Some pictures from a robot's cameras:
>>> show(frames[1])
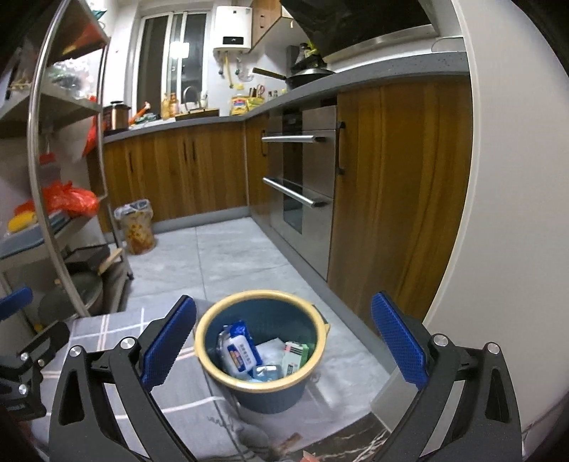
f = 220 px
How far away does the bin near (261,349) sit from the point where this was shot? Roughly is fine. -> 52cm.
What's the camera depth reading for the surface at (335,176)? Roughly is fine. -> 61cm.
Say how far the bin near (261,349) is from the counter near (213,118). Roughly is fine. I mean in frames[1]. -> 140cm.
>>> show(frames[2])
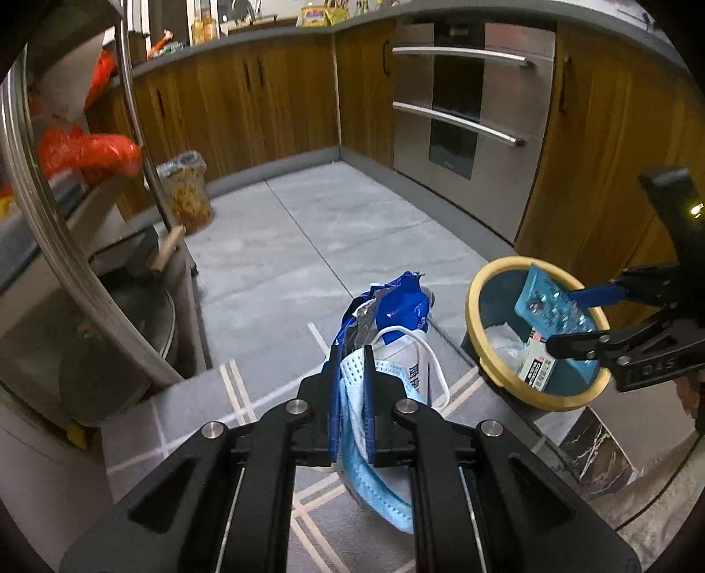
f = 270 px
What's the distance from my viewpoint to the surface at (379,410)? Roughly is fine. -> 8cm.
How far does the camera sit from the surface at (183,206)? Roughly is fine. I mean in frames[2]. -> 88cm.
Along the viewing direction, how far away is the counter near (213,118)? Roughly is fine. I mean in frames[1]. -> 129cm.
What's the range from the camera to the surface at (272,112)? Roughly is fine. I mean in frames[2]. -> 105cm.
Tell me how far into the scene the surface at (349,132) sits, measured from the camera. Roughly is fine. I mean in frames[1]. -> 51cm.
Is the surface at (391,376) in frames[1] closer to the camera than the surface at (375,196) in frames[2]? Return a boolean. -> True
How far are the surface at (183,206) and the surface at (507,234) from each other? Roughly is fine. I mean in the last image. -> 113cm.
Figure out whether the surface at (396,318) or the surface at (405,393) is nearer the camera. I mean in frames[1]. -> The surface at (396,318).
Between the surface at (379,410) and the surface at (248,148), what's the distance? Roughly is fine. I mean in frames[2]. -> 136cm.
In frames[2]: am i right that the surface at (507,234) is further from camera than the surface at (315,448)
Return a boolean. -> True
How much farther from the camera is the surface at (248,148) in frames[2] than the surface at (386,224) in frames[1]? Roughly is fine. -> 65cm.
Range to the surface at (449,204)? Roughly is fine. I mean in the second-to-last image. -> 31cm.
